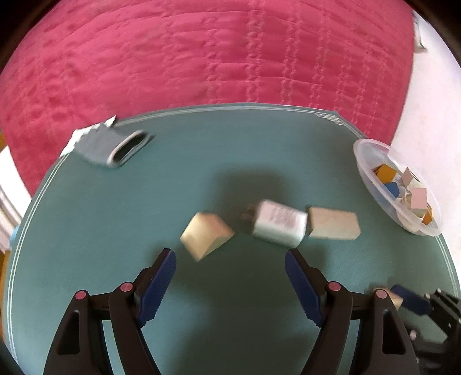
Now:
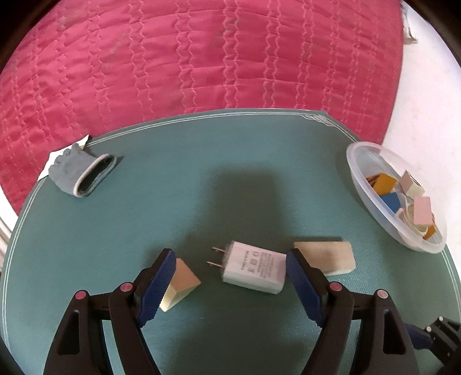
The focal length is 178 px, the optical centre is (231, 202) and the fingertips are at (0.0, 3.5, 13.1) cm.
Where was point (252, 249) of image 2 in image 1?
[279, 206]
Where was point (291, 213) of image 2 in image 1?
[303, 193]
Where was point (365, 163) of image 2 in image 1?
[370, 157]
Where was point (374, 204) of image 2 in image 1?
[377, 189]
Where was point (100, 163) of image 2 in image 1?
[134, 139]
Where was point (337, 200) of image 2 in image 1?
[344, 184]
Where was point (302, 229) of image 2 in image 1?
[313, 204]
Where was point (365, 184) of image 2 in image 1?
[370, 172]
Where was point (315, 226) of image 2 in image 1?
[324, 204]
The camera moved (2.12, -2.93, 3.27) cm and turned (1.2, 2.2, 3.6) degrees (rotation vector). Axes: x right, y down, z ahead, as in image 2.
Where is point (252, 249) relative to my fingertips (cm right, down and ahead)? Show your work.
Same point in image 1: (279, 206)
Lens distortion: small
With the camera's turn undone = (279, 206) rotated by (-1.2, -2.2, -3.6) degrees = (272, 207)
Disparity in y = 207 − 249 = -42 px
Pixels from centre = 207 − 202 = 5 px
Depth = (focal length × move down − pixels from centre × move ahead) / disparity = (178 × (-2.93) − 5 × 3.27) / (-42) = (-521.54 − 16.35) / (-42) = -537.89 / (-42) = 12.8 cm
Right of the camera = (x − centre x) × depth / focal length = (252 − 231) × 12.8 / 178 = 1.5 cm
Down from the camera = (y − centre y) × depth / focal length = (249 − 202) × 12.8 / 178 = 3.4 cm
Offset = (right, down, depth) − fingertips = (1.5, 3.4, 12.8) − (0.0, 3.5, 13.1) = (1.5, -0.1, -0.3) cm
If I closed now, would that point be between the fingertips? yes
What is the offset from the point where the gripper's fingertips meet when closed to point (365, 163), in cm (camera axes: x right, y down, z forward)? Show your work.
Same point in image 1: (370, 157)
Lens distortion: too large to triangulate
Estimated depth ≈ 23.4 cm
Right of the camera ≈ 22.6 cm
Down from the camera ≈ -6.7 cm
Offset = (right, down, depth) − fingertips = (22.6, -6.7, 23.4) − (0.0, 3.5, 13.1) = (22.6, -10.2, 10.3) cm
If I closed now, would that point be between the fingertips? no
